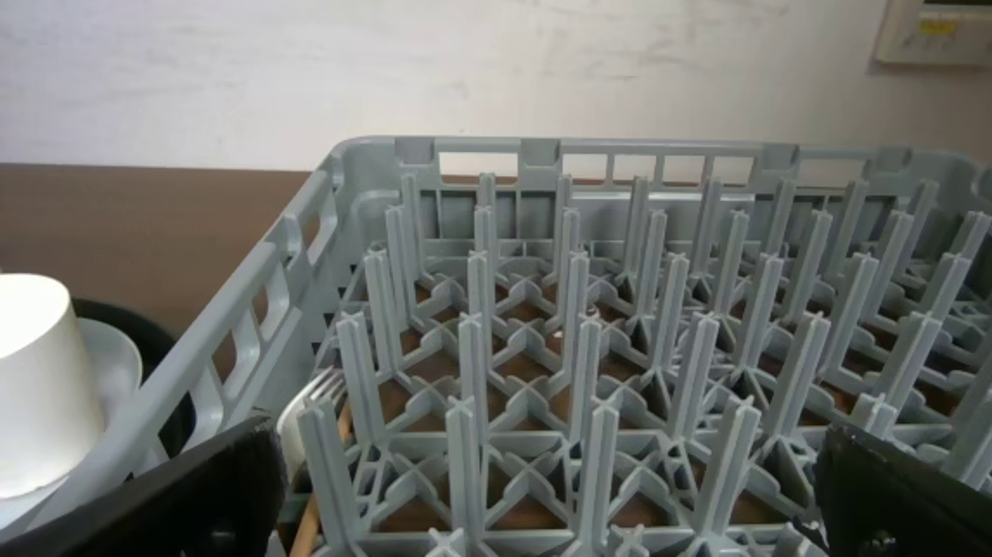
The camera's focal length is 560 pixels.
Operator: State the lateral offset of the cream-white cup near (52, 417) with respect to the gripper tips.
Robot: left by 22.4 cm
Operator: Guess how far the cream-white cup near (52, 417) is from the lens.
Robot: roughly 25.1 cm
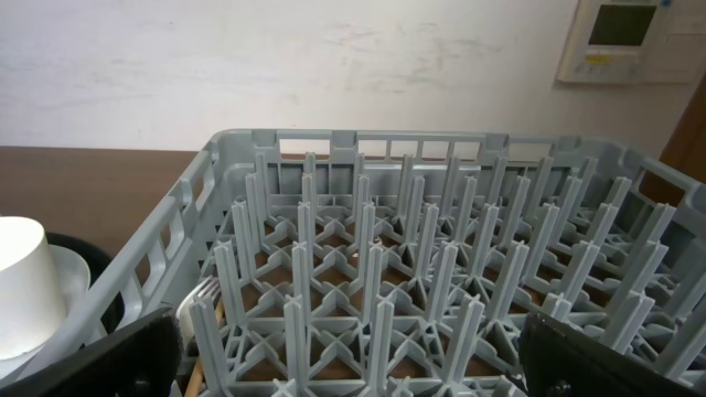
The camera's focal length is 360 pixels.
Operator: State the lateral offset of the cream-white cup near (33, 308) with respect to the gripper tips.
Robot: left by 22.4 cm
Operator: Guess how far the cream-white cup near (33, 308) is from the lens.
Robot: roughly 25.1 cm
